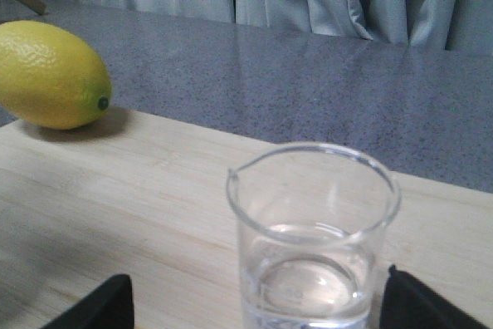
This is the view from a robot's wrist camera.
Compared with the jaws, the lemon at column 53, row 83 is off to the left.
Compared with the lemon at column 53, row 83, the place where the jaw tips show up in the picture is lower.
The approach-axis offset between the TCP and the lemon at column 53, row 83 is 0.151 metres.
